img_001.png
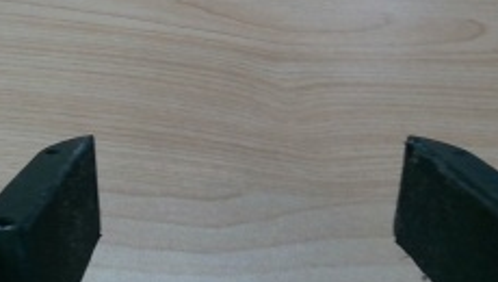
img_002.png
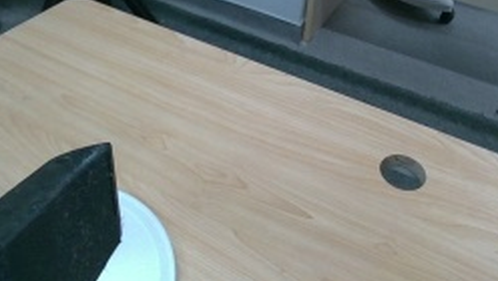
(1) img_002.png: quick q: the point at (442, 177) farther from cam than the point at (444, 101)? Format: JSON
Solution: {"answer": false}
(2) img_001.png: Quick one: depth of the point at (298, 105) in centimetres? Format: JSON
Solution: {"answer_cm": 18.5}
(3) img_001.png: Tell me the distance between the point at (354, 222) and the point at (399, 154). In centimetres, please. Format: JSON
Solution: {"answer_cm": 3.4}
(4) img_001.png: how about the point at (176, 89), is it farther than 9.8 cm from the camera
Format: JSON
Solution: {"answer": true}
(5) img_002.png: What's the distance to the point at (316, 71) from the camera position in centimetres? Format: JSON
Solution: {"answer_cm": 150.7}
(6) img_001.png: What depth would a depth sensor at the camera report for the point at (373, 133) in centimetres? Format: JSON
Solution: {"answer_cm": 18.1}
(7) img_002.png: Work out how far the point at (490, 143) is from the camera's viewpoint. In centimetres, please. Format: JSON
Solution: {"answer_cm": 129.0}
